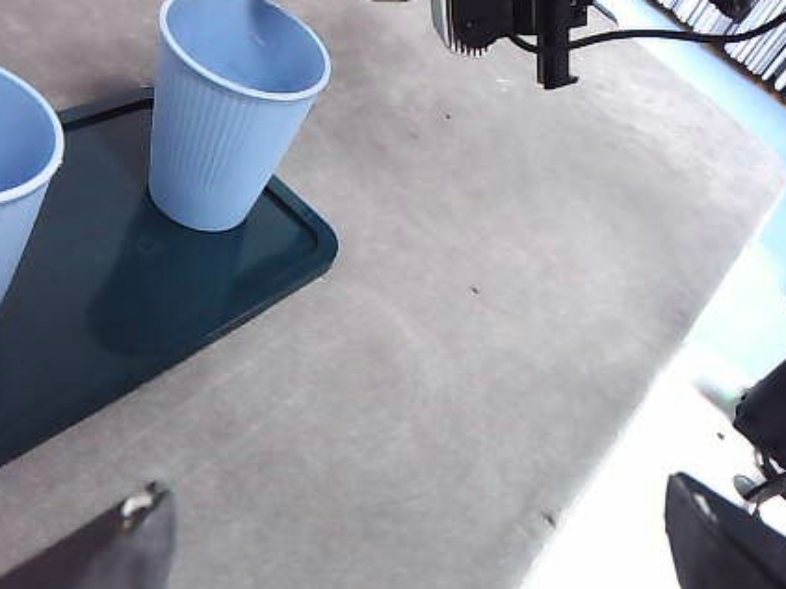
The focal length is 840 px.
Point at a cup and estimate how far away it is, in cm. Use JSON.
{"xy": [244, 67], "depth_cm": 45.9}
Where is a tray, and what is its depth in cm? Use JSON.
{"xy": [119, 290], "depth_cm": 41.8}
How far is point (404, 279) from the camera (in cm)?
52.5
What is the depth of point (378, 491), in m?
0.41
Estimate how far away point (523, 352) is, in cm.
53.0
